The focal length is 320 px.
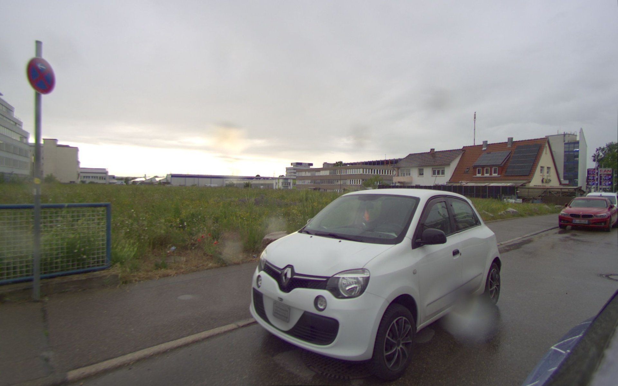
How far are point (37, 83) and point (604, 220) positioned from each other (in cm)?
1908

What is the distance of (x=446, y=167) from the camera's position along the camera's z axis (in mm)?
52184

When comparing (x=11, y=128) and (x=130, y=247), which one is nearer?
(x=130, y=247)

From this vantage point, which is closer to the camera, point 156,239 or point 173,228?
point 156,239

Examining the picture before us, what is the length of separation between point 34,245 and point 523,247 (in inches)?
430

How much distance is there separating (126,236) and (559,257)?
986cm

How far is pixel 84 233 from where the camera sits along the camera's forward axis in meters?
5.14

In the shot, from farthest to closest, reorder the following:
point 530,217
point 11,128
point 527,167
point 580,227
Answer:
point 11,128 → point 527,167 → point 530,217 → point 580,227

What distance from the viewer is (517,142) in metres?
46.4

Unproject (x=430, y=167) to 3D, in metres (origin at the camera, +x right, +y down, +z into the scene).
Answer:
(21.57, -3.69, 54.95)

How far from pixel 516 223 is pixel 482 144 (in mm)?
41347

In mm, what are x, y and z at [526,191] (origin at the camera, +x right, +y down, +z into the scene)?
(27003, 205, 38972)

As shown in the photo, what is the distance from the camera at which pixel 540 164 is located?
139ft

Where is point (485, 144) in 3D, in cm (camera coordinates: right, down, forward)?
(2855, -684, 5062)

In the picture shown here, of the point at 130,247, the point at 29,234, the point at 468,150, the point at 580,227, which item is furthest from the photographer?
the point at 468,150

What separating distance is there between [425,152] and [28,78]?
62.0 m

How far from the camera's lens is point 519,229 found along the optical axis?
1304 centimetres

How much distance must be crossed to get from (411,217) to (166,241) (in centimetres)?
574

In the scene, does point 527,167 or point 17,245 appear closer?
point 17,245

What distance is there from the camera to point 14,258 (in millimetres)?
4350

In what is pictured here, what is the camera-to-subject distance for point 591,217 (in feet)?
45.9

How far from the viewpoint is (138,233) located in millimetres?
6779

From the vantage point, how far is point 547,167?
43.2m
